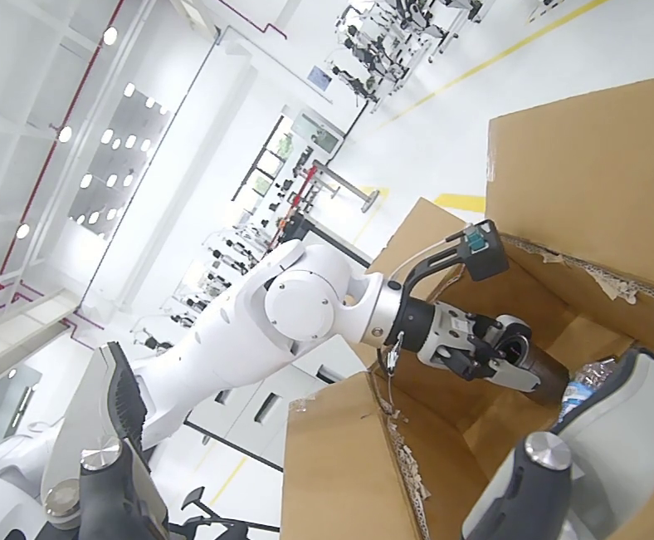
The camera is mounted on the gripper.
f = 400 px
Operator: Tell me the distance between the camera and the point at column 12, row 91. Give it in m.
Robot: 3.93 m
Operator: Tell me the distance between the camera and the point at column 190, row 153. Give it in m.
Robot: 5.64 m
Operator: Report the depth value at the point at column 653, row 39. Give it in m.
Robot: 1.75 m
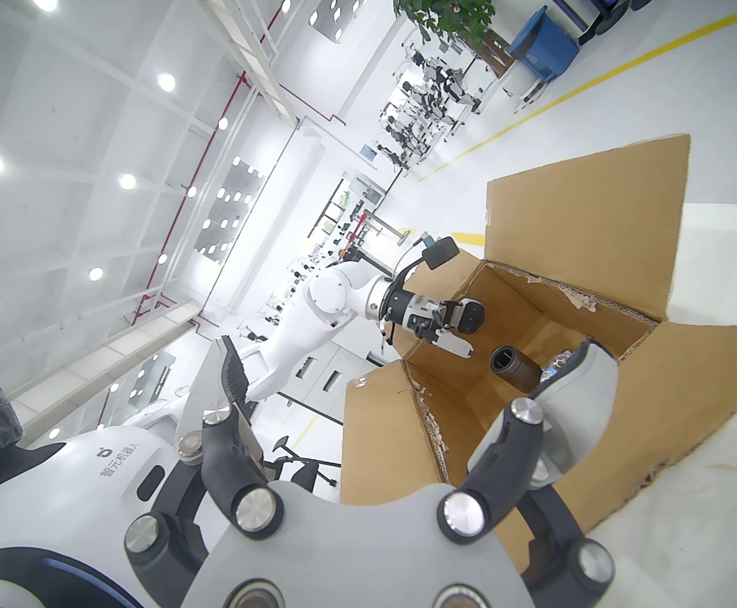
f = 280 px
Operator: Tell me the distance between the camera and the point at column 635, row 306. Give it in m.
Robot: 0.21 m
Operator: Tell me the distance between the camera and the point at column 177, row 93. Give it in m.
Robot: 3.62 m
Operator: Report the depth value at the point at column 523, row 115. Give it in m.
Robot: 2.71 m
